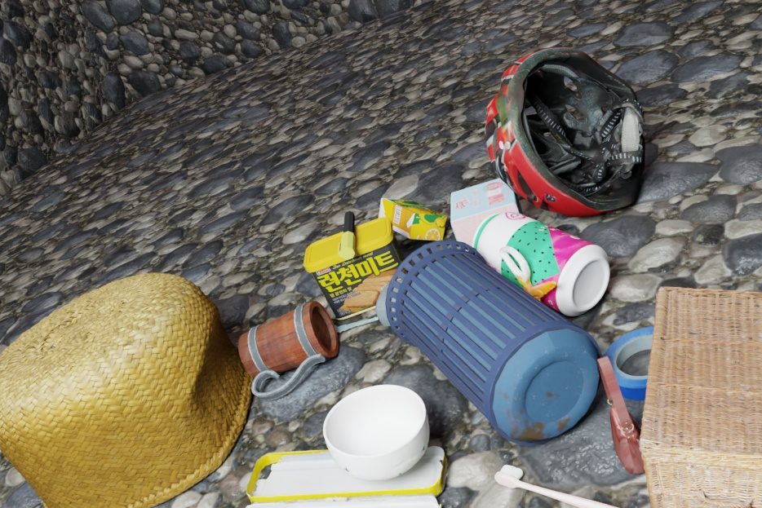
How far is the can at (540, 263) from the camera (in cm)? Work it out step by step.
Edge pixels: (480, 225), (605, 292)
Real span ≈ 17.4 cm
Apparent span = √((605 - 480)² + (292 - 225)²) = 142 px
Focal length ≈ 750 px
Distance = focal length × real span / apparent span = 750 × 17.4 / 142 = 91.9 cm
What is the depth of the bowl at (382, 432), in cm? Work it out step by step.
Edge pixels: (322, 432), (429, 432)
Real span ≈ 10.6 cm
Apparent span = 429 - 322 = 107 px
Distance = focal length × real span / apparent span = 750 × 10.6 / 107 = 74.3 cm
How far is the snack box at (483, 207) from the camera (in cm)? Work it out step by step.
Edge pixels: (449, 221), (516, 199)
Real span ≈ 10.1 cm
Apparent span = √((516 - 449)² + (221 - 199)²) = 71 px
Distance = focal length × real span / apparent span = 750 × 10.1 / 71 = 106.7 cm
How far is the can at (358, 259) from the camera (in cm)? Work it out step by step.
Edge pixels: (307, 271), (390, 220)
Real span ≈ 14.0 cm
Apparent span = √((390 - 307)² + (271 - 220)²) = 97 px
Distance = focal length × real span / apparent span = 750 × 14.0 / 97 = 108.2 cm
